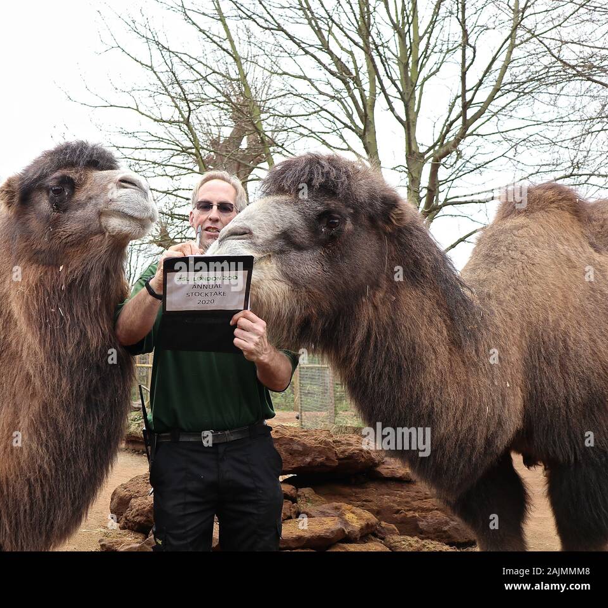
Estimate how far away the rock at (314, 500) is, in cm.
623.4
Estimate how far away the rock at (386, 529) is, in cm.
598.4
